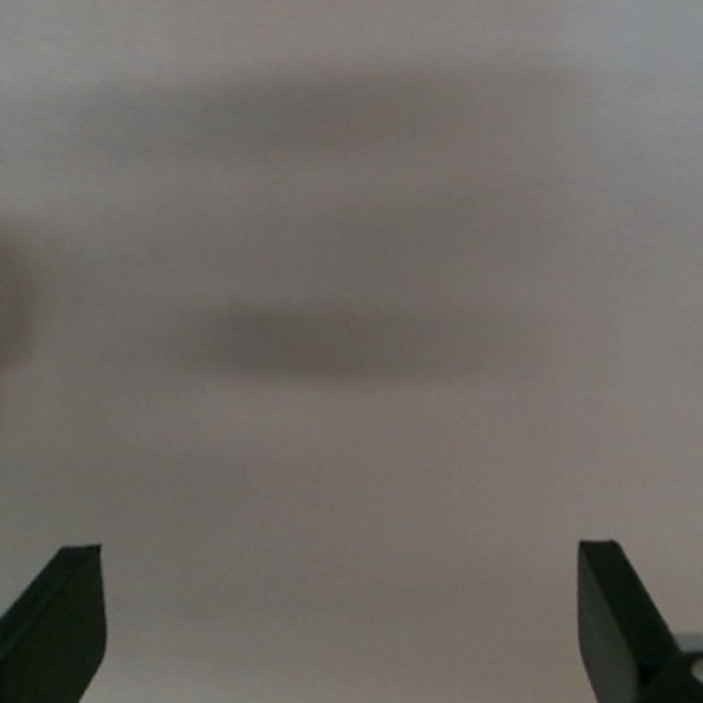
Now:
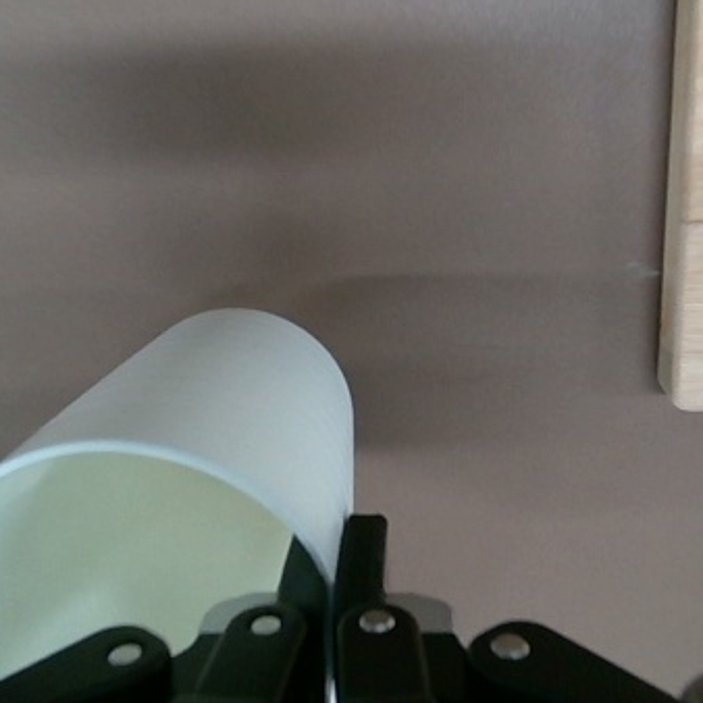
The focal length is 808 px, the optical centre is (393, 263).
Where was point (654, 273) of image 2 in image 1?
out of view
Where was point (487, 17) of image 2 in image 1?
out of view
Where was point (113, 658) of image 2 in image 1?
on the gripper
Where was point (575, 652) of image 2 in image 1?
on the gripper
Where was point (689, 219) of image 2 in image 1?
out of view
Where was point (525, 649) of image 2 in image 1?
on the gripper
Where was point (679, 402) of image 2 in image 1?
out of view
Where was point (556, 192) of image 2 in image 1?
out of view
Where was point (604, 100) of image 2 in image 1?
out of view
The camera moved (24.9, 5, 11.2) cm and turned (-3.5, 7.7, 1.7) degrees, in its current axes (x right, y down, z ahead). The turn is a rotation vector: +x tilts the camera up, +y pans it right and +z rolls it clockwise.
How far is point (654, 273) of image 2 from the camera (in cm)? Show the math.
In image 1: out of view, so can't triangulate
Depth by eye ~ 22.7 cm
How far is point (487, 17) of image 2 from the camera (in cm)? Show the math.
In image 1: out of view, so can't triangulate
Depth by eye ~ 20.8 cm
